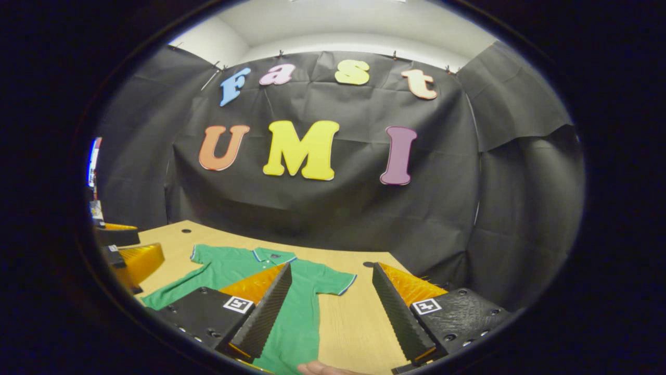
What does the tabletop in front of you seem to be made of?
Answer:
The tabletop seems to be made of light-coloured wood or a wood-look laminate.
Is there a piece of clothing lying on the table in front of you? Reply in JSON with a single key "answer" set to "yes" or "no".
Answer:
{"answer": "yes"}
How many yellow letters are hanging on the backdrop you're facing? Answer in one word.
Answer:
Two
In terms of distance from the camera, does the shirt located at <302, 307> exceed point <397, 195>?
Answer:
no
